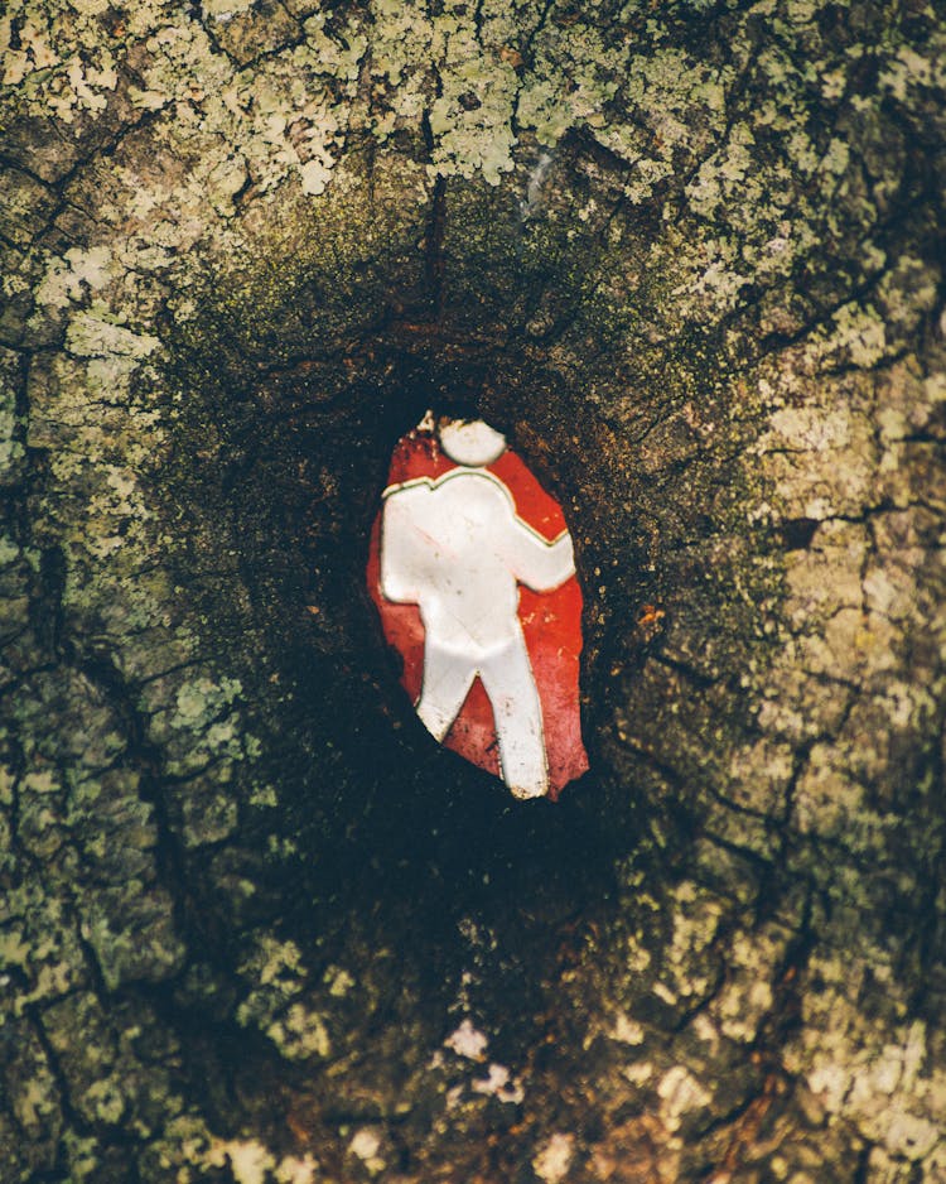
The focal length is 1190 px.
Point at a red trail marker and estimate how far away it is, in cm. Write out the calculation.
Position in the image: (481, 603)
Edge pixels: (428, 414), (534, 797)
Apparent span = √((534 - 428)² + (797 - 414)²) = 397 px
True span ≈ 7.8 cm
Distance from the camera = focal length × true span / apparent span = 1190 × 7.8 / 397 = 23.4 cm
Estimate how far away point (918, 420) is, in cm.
20.2
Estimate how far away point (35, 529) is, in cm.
20.1
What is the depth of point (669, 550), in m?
0.206
